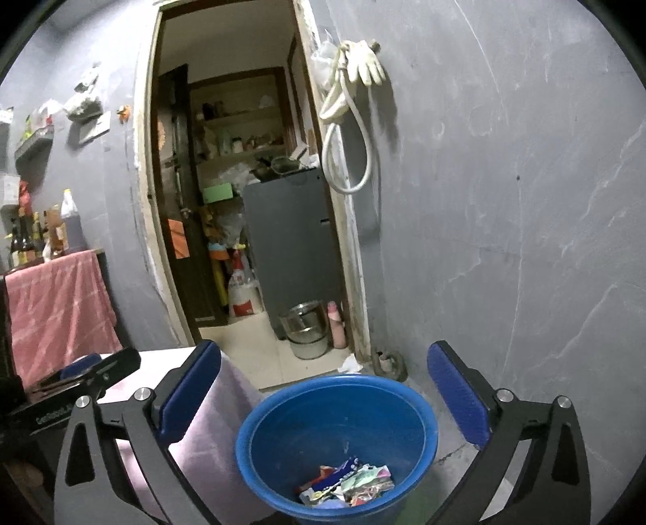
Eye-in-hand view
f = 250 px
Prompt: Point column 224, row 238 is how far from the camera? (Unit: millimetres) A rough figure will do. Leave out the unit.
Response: 1902

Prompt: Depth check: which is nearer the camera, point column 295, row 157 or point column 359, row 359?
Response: point column 359, row 359

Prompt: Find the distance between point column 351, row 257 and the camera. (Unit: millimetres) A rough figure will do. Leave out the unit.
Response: 937

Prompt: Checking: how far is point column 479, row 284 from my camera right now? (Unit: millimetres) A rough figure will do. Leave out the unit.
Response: 471

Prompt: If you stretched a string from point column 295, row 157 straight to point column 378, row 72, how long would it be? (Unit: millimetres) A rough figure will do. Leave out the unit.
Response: 1009

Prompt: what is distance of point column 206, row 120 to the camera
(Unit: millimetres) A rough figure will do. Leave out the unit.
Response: 1729

